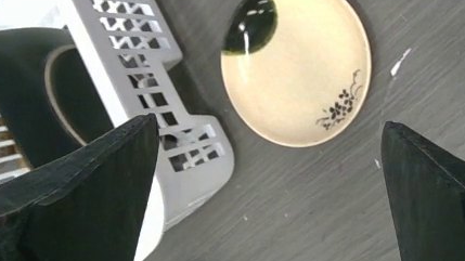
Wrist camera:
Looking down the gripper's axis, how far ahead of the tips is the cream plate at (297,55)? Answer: roughly 0.209 m
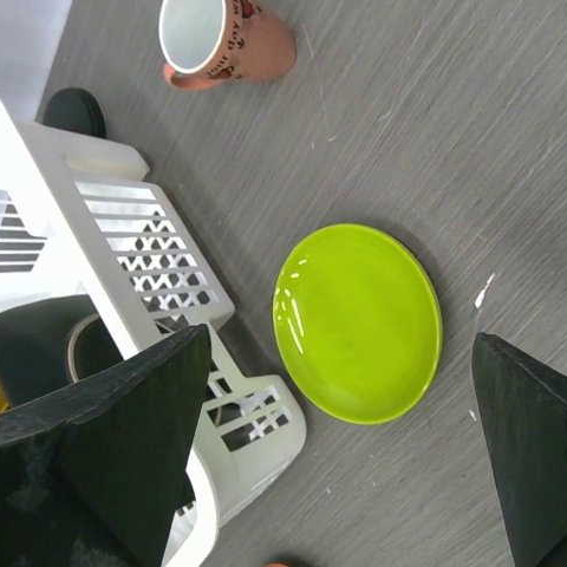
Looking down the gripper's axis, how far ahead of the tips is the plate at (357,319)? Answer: roughly 0.151 m
